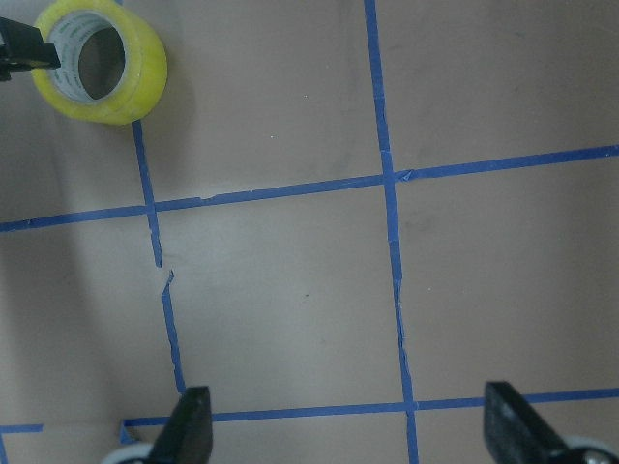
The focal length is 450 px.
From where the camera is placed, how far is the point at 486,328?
455 millimetres

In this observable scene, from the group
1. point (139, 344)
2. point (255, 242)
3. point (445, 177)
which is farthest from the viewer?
point (139, 344)

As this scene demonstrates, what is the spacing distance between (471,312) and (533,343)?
70 millimetres

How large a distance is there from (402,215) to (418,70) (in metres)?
0.137

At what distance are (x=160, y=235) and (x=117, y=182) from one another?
0.231ft

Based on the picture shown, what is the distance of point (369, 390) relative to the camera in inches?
18.81

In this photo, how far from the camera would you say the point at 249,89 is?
44.0 cm

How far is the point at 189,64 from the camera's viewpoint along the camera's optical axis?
443 millimetres

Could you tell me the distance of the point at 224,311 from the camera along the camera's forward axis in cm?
48.0

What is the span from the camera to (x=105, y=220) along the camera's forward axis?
47.7 centimetres

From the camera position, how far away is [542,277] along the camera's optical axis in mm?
441

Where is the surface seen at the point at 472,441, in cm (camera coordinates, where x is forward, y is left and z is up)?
(47.6, -17.1, -22.2)

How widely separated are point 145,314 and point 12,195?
0.632 ft

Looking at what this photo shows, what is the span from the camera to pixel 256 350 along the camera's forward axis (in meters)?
0.483

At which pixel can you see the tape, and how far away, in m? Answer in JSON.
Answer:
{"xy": [106, 68], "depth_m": 0.453}

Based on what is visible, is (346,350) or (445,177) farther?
(346,350)

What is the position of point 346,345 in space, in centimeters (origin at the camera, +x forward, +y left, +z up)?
(47.2, -3.7, -11.9)

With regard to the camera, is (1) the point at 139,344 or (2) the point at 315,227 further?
(1) the point at 139,344
